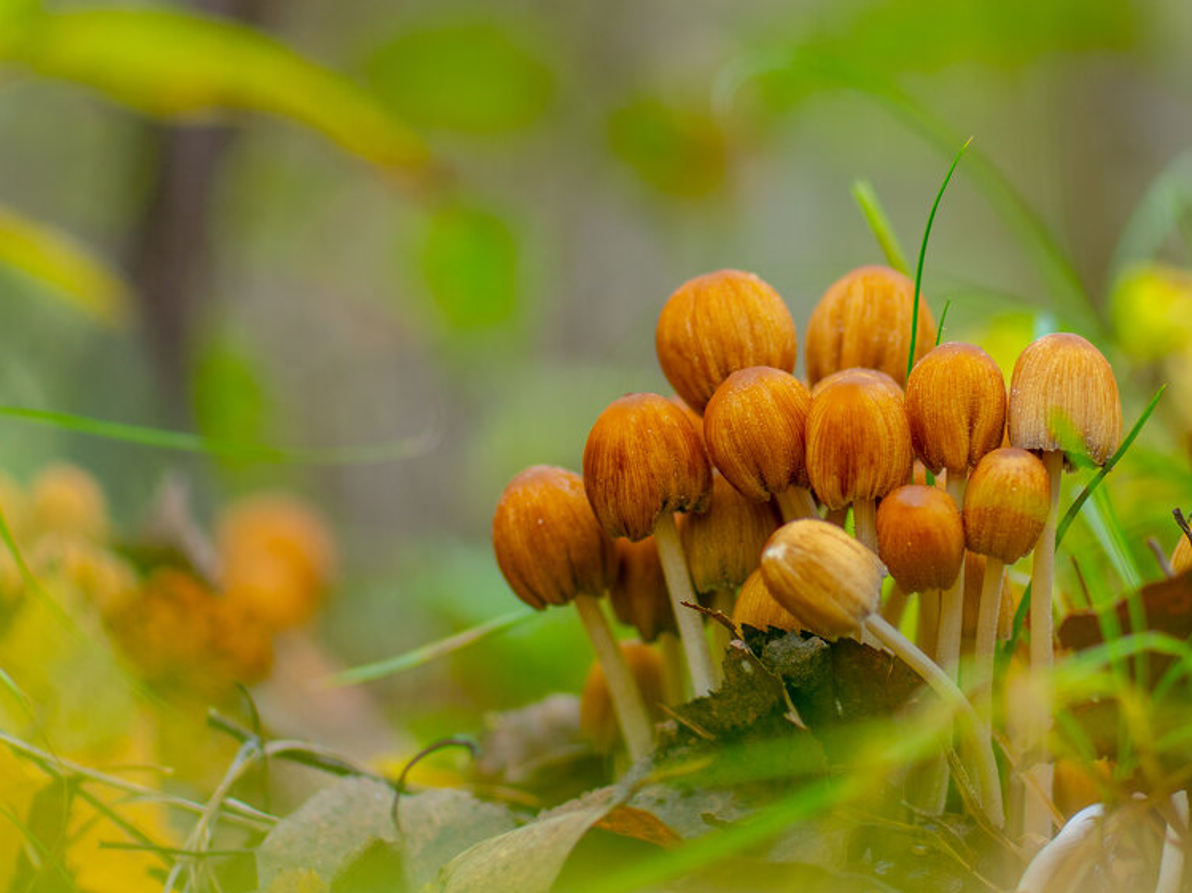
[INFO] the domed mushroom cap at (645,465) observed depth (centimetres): 16.8
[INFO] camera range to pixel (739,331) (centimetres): 17.7
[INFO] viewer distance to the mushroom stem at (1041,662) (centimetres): 16.1
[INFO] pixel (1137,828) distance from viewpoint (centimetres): 15.5
